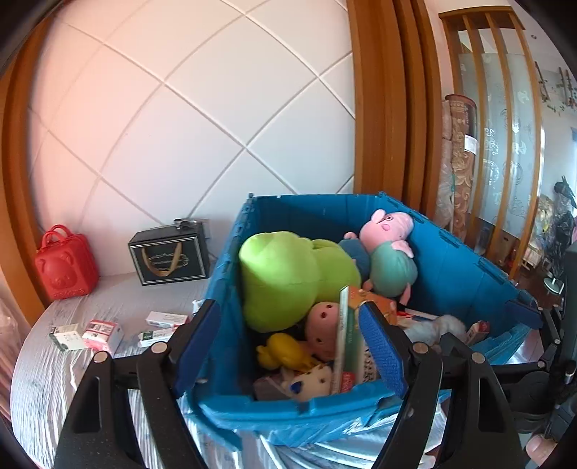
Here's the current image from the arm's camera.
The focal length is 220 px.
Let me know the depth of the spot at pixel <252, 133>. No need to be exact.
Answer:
About 724 mm
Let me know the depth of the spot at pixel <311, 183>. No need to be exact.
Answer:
About 871 mm
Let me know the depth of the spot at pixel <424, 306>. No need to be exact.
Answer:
About 378 mm
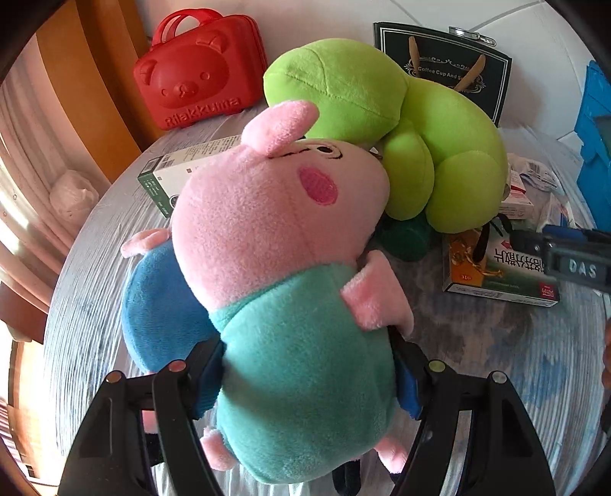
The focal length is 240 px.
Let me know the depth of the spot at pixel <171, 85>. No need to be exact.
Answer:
About 324 mm
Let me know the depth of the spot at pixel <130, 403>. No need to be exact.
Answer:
About 53 mm
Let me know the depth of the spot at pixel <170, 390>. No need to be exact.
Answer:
About 57 mm
